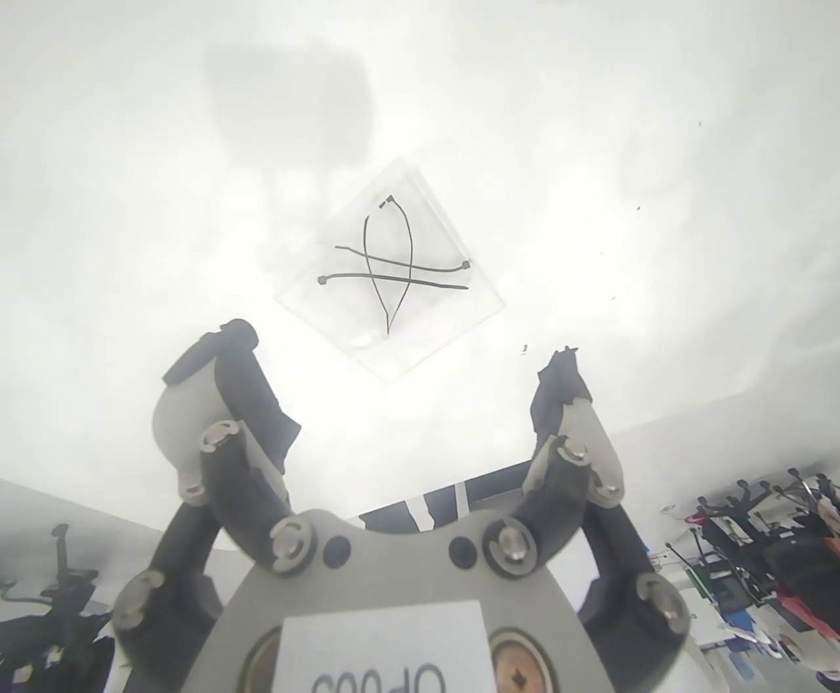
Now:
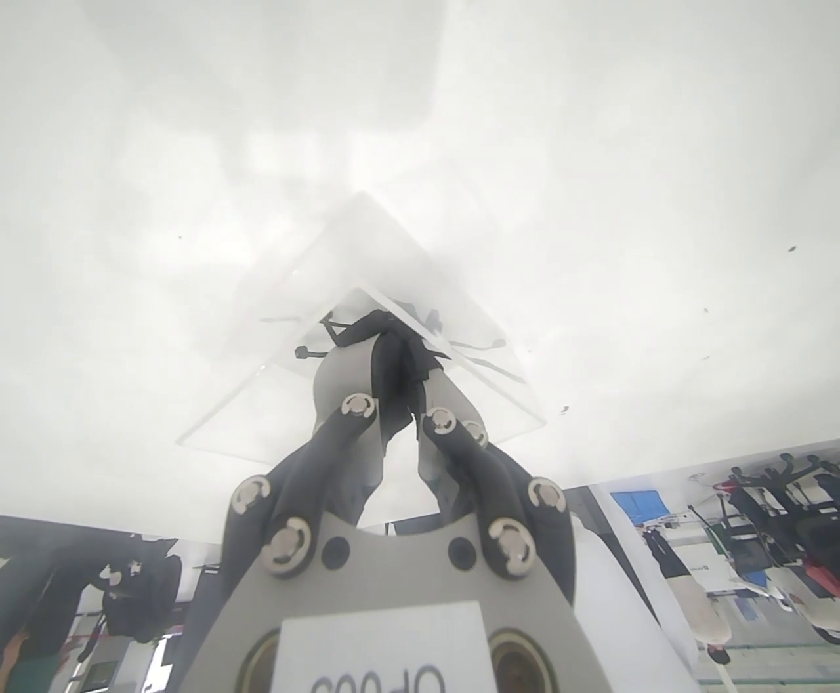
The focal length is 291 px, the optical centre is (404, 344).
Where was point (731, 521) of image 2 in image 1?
[708, 559]
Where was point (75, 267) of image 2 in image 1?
[213, 194]
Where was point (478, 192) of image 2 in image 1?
[459, 160]
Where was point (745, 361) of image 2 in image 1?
[638, 302]
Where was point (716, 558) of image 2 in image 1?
[701, 604]
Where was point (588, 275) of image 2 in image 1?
[525, 221]
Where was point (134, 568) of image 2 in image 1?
[51, 657]
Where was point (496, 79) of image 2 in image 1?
[467, 100]
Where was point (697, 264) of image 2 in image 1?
[587, 218]
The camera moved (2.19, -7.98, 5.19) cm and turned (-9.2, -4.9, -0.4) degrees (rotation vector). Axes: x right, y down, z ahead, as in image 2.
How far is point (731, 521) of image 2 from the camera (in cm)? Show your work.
In image 1: (708, 559)
Lens distortion: small
With the camera's turn undone = (708, 559) rotated by (9.2, 4.9, 0.4) degrees = (727, 512)
Disparity in y = 512 - 521 = -9 px, too small to triangulate
Estimated depth ~ 331.7 cm
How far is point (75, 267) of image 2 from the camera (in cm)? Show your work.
In image 1: (213, 194)
Lens distortion: small
With the camera's turn undone = (213, 194) rotated by (9.2, 4.9, 0.4) degrees = (231, 138)
Disparity in x = 231 - 75 = 156 px
Pixels from centre = 231 - 404 = -173 px
Depth = (focal length * move right - pixels from centre * move ahead) / disparity = (291 * 2.19 - (-173) * 5.19) / 156 = (637.29 - (-897.87)) / 156 = 1535.16 / 156 = 9.8 cm
